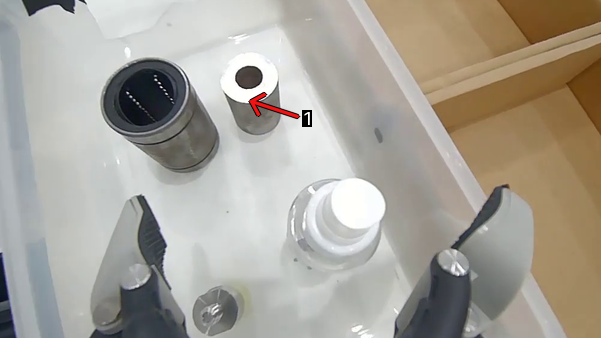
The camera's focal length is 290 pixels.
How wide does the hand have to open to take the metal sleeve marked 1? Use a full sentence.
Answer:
Edge to edge, the metal sleeve marked 1 spans 3.4 cm.
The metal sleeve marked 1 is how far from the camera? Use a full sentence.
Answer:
The camera is separated from the metal sleeve marked 1 by 18.4 cm.
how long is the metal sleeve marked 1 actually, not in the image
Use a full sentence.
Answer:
The maximum extent of the metal sleeve marked 1 is roughly 6.0 cm.
